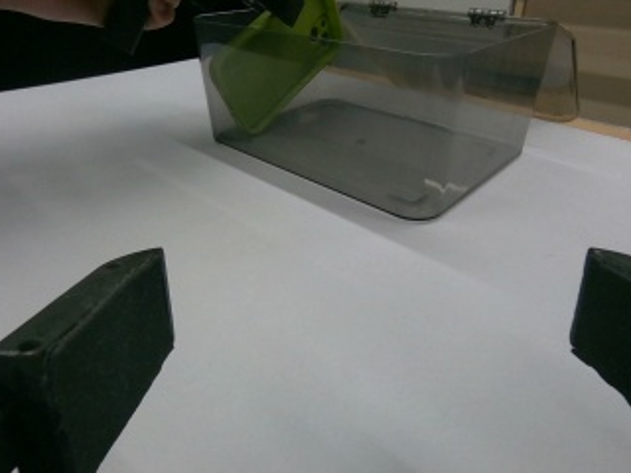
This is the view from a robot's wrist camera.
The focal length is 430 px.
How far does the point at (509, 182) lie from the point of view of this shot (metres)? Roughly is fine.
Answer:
The depth is 0.30 m.
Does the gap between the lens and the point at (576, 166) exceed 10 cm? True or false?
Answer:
True.
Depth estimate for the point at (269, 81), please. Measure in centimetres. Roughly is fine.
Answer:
It's 29 cm away.
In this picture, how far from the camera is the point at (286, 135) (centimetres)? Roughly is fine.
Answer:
It's 31 cm away.
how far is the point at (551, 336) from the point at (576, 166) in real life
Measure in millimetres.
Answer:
Just about 199 mm.
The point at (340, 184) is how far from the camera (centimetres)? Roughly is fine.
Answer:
Looks like 29 cm.
